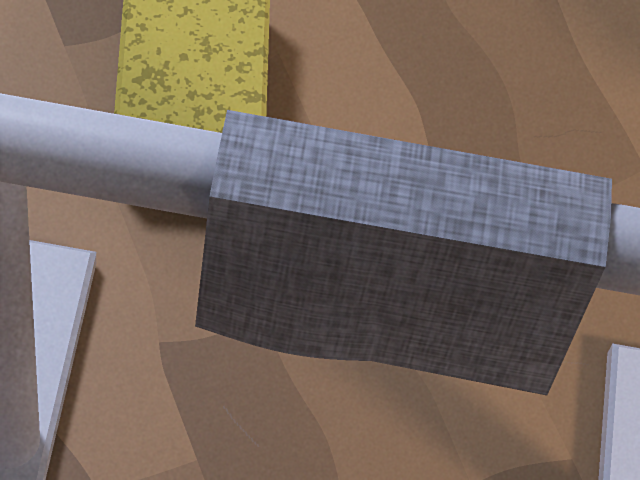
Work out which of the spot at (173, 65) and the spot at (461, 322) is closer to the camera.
spot at (461, 322)
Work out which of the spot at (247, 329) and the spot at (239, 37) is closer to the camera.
spot at (247, 329)
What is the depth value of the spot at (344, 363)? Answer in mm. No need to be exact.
689
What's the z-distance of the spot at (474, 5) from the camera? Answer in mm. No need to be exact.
779
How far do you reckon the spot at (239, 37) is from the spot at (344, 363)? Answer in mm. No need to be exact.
130
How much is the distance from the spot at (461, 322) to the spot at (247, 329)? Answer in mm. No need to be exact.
60
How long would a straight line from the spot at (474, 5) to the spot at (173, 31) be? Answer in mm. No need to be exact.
140
